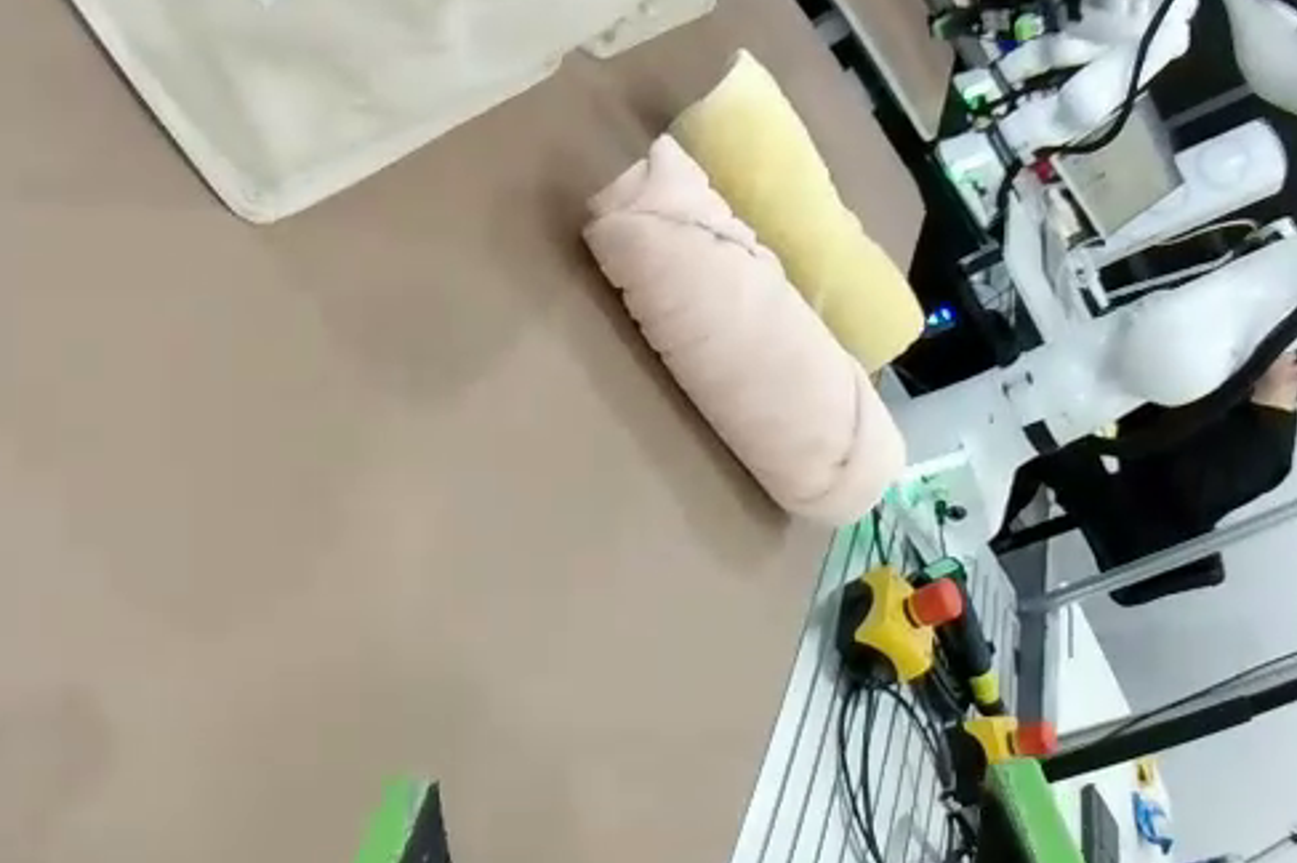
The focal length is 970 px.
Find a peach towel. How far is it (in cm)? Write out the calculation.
Location: (792, 403)
Opposite edges: (618, 181), (872, 506)
Size in pixels = sqrt((872 - 618)^2 + (506 - 181)^2) = 412 px
Actual size ≈ 20.7 cm
Distance = focal length * actual size / size in pixels = 970 * 20.7 / 412 = 48.7 cm
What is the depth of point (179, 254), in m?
0.278
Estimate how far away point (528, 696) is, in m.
0.340
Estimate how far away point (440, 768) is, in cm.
29.8
